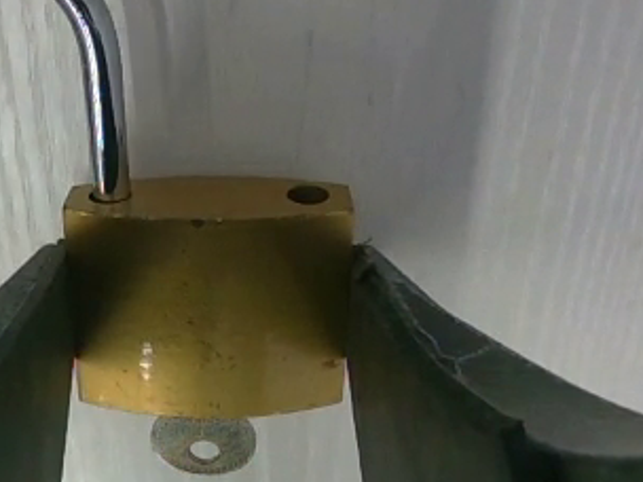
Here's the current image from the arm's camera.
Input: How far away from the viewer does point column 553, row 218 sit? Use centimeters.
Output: around 15.6 centimeters
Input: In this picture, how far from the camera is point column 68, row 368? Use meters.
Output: around 0.127 meters
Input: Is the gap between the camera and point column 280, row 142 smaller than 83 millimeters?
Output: no
